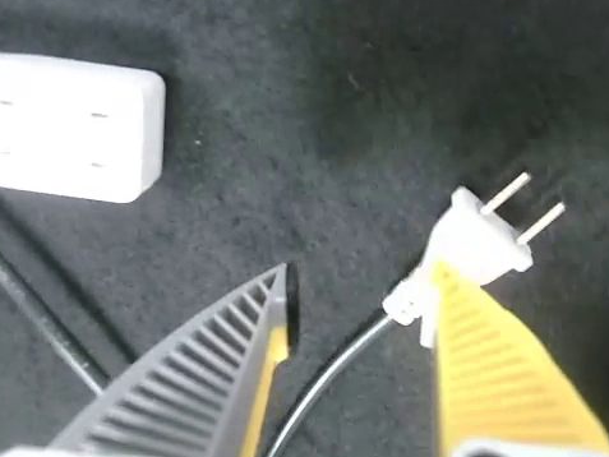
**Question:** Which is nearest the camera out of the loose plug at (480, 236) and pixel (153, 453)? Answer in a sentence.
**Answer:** Pixel (153, 453) is in front.

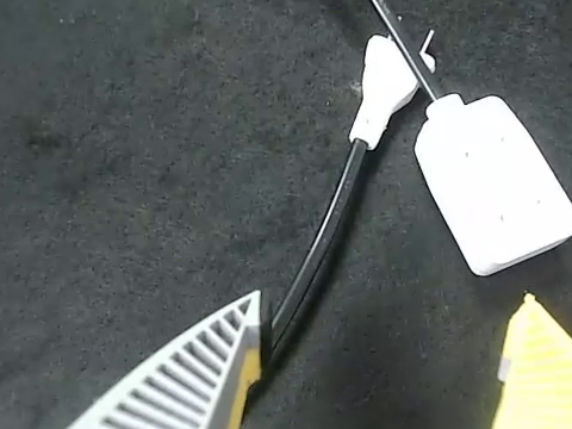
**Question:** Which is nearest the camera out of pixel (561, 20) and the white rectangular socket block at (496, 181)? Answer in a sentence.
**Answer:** The white rectangular socket block at (496, 181) is in front.

